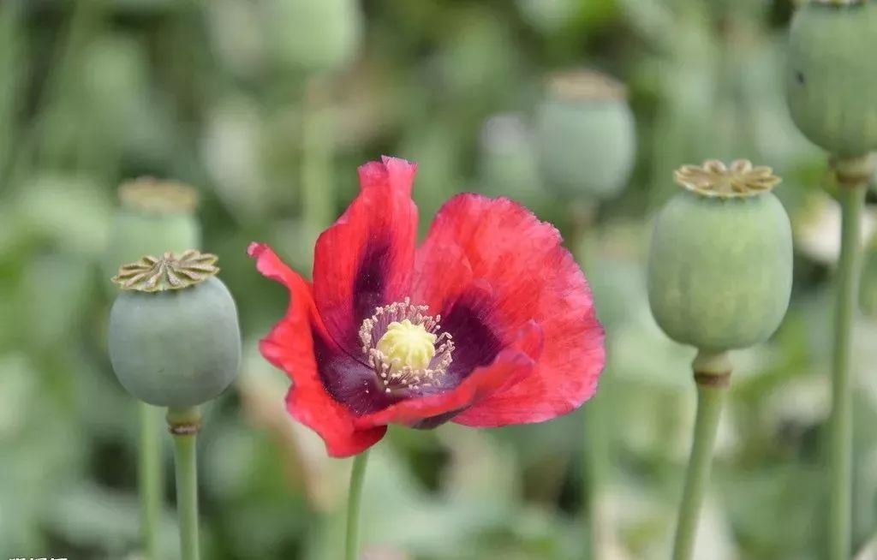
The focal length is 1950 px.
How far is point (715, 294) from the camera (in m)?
0.545
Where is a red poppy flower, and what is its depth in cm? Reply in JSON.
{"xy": [433, 318], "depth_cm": 57.2}
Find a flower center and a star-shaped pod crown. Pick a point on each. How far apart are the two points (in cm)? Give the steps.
Flower center: at (406, 346), depth ≈ 55.0 cm
Star-shaped pod crown: at (726, 179), depth ≈ 55.3 cm
Difference across the image ≈ 10.2 cm
Depth difference = 55.3 - 55.0 = 0.3 cm
Distance = √(difference across the image² + depth difference²) = √(10.2² + 0.3²) = 10.2 cm
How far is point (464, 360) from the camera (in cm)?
57.5
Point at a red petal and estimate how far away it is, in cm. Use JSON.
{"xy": [525, 300], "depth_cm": 55.0}
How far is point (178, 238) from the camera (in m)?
0.704
